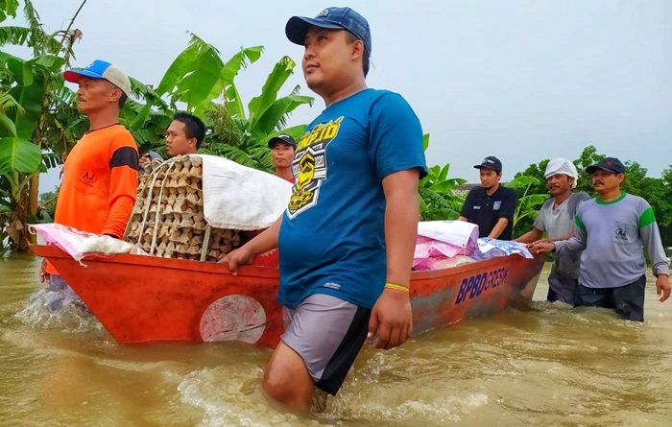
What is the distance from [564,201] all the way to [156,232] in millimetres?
3862

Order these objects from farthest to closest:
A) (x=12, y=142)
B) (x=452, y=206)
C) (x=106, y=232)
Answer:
1. (x=452, y=206)
2. (x=12, y=142)
3. (x=106, y=232)

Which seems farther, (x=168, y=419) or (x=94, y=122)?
(x=94, y=122)

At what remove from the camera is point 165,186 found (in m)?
2.98

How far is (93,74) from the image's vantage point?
9.80 feet

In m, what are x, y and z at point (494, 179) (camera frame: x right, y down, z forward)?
(1.62, -0.34, 5.60)

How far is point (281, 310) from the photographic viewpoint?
116 inches

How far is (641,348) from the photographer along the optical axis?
12.1 ft

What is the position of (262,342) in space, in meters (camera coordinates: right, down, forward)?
(-0.39, 0.69, 2.94)

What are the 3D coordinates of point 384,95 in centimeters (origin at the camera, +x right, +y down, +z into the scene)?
(17, -41, 192)

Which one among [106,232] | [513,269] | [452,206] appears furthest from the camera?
[452,206]

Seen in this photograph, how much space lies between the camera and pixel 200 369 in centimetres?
240

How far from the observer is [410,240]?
177 centimetres

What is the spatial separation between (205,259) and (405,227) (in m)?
1.52

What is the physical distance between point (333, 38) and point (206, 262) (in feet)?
4.13

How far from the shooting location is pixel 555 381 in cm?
268

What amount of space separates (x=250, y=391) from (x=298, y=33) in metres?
1.33

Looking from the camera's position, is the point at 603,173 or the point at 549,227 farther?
the point at 549,227

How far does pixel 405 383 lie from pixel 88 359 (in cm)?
147

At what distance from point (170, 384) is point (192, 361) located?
34 centimetres

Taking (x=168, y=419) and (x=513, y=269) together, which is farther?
(x=513, y=269)

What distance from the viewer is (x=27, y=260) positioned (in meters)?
8.55

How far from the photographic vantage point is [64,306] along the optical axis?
3.11 m
